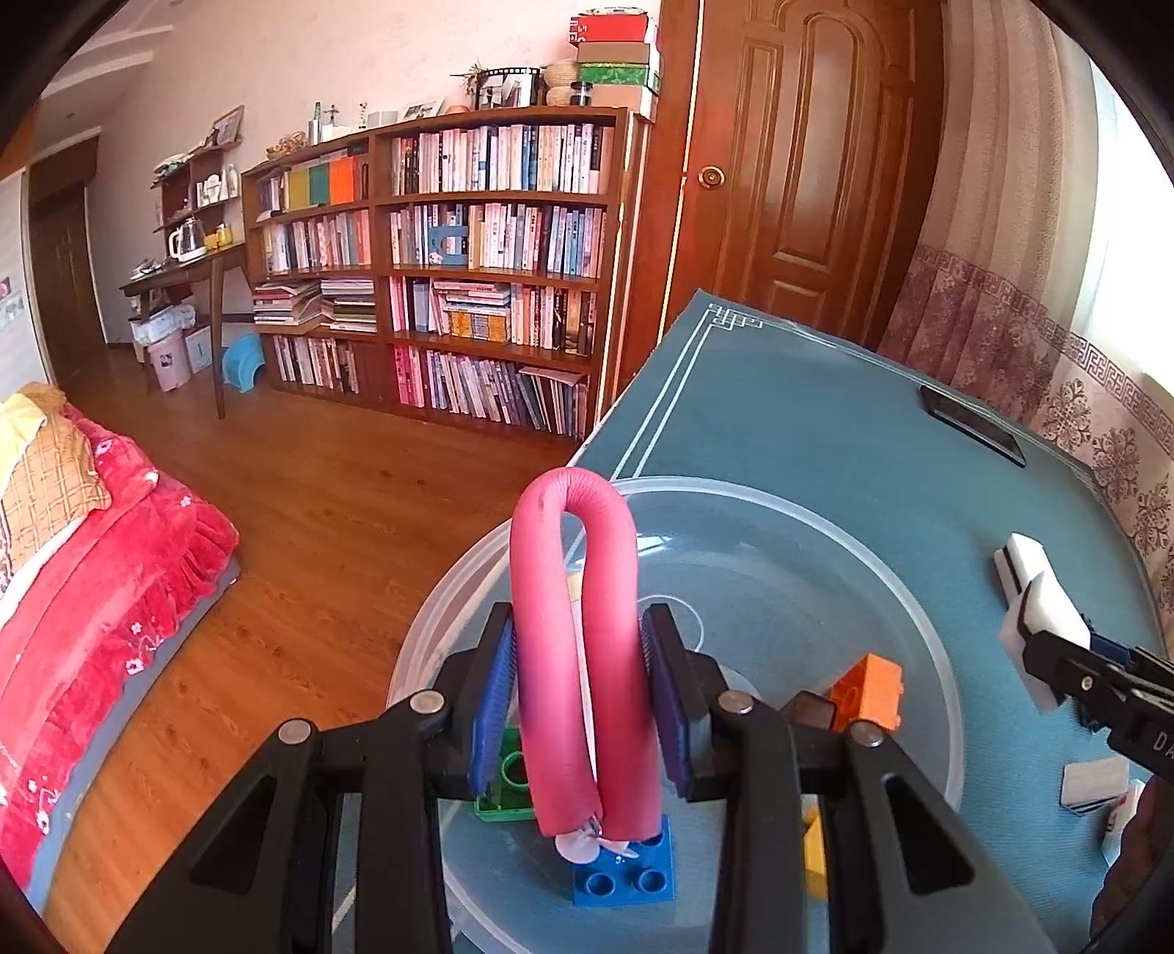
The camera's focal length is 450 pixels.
Question: In a mirrored, selfie-style preview of this shot, which way from the phone is the bent pink foam tube: left or right?
Answer: Right

Question: Rotate the picture 270 degrees clockwise. Does the bent pink foam tube end up above or below the phone?
Answer: Below

Question: Tearing strips off a print of this image starting at its bottom, which of the phone or the bent pink foam tube is torn away first?
Answer: The bent pink foam tube

Question: In a depth image where larger numbers mean farther from the camera, which would have the larger value, the phone or the bent pink foam tube?
Answer: The phone

Question: If pixel size alone were used to judge real size, would that method underestimate or overestimate the phone relative to the bent pink foam tube?
Answer: Underestimate

